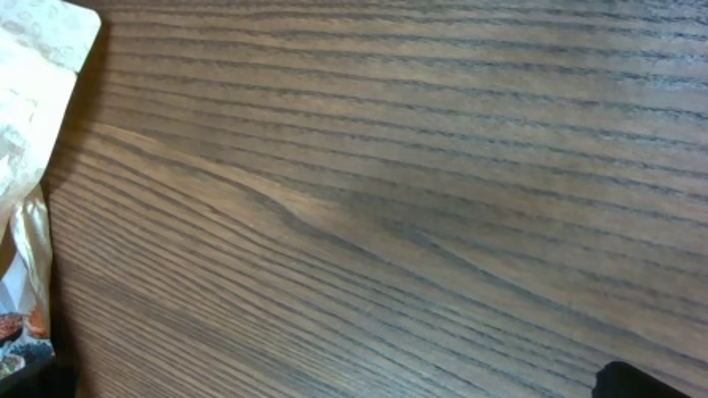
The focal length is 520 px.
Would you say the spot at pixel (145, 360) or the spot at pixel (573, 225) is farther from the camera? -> the spot at pixel (145, 360)
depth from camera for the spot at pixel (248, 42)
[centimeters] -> 19.7 centimetres
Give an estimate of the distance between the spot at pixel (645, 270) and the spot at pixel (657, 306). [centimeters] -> 1.2 centimetres
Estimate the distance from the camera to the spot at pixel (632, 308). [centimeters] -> 16.2 centimetres
